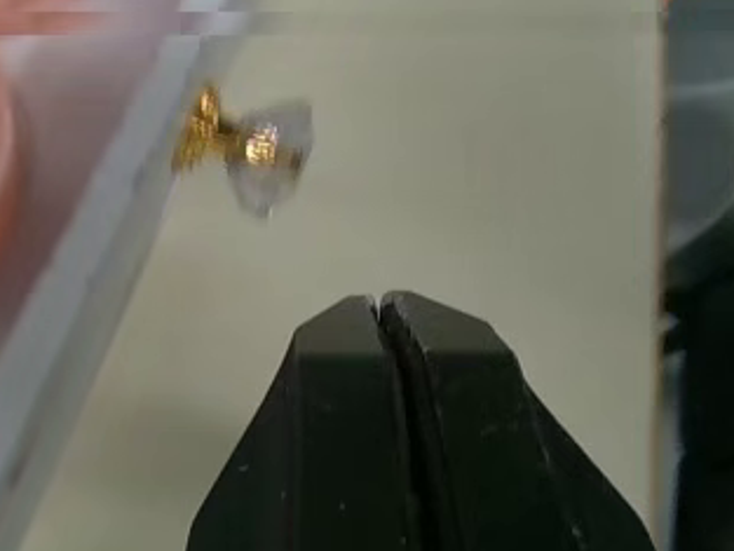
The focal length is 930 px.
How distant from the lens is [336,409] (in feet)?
0.228

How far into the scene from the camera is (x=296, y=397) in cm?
7.1

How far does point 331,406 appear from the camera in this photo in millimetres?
70

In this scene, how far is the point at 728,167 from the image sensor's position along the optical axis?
449 millimetres

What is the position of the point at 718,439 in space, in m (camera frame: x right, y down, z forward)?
(0.139, 0.065, 0.379)

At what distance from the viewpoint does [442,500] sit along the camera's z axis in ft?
0.210

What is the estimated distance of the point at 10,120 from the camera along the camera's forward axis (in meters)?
0.125

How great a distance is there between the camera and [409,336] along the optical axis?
79 millimetres

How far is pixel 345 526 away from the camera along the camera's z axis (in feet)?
0.199

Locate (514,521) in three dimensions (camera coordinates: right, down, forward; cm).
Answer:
(1.0, 1.6, 6.3)

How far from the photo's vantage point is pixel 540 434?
0.228ft

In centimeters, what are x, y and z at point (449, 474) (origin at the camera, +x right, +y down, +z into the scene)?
(0.6, 1.4, 6.5)

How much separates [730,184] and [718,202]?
1.2cm
